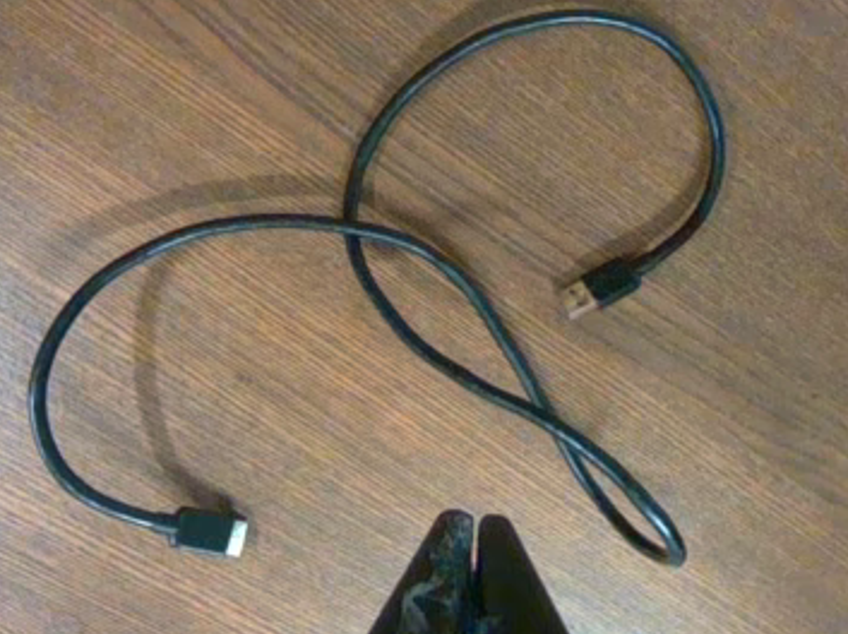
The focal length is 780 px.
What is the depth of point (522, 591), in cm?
7.2
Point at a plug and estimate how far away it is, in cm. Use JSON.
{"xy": [212, 531], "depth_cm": 28.6}
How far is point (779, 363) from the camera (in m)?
0.327
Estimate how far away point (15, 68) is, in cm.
27.7
